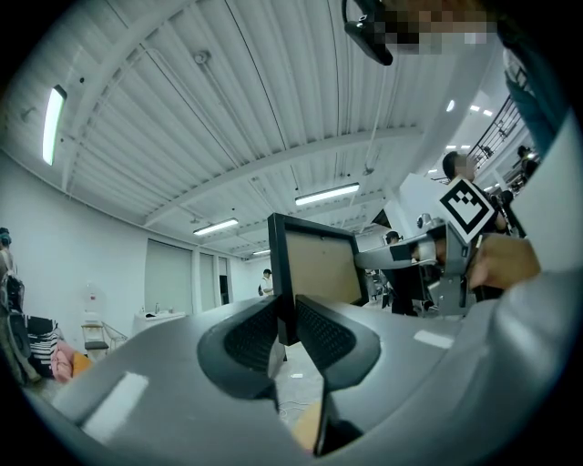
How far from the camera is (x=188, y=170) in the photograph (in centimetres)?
163.8

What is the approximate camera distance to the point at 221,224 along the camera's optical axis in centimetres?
268.2

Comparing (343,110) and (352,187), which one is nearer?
(343,110)

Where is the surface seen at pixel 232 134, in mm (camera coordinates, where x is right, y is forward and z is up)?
(-653, 1352, 1147)

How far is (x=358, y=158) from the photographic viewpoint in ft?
6.75

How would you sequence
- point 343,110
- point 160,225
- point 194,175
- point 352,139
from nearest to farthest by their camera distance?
1. point 343,110
2. point 352,139
3. point 194,175
4. point 160,225

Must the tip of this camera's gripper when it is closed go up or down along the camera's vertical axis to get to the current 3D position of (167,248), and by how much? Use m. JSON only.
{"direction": "down", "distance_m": 0.404}

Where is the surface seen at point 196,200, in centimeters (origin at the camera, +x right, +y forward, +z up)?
(-152.4, 200.2, 51.2)

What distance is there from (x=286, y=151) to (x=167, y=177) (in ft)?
6.06

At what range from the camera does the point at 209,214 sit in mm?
2813

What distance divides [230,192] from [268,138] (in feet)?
4.02

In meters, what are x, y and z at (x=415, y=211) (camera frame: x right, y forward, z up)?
(2.678, 2.261, 0.419)

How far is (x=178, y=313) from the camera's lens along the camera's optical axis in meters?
2.39

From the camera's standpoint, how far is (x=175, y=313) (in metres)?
2.33

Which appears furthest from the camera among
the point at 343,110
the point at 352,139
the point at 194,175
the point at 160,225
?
the point at 160,225

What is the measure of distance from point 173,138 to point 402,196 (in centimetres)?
423.2

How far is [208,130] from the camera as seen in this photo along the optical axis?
3.995 feet

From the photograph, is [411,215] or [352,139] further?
[411,215]

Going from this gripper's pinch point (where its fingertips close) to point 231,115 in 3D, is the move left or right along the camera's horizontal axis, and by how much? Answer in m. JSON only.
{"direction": "left", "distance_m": 0.606}

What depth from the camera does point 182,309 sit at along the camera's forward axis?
2.94 metres

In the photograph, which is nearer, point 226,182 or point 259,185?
point 226,182

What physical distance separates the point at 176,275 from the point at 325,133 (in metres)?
4.69

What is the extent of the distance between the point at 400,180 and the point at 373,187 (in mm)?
675

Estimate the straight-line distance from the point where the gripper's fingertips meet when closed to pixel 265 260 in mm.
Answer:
5056

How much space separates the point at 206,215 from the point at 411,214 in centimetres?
455.5

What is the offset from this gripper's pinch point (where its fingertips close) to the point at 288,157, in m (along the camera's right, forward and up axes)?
(-0.009, 1.551, 1.028)

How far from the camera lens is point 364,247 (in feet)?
14.36
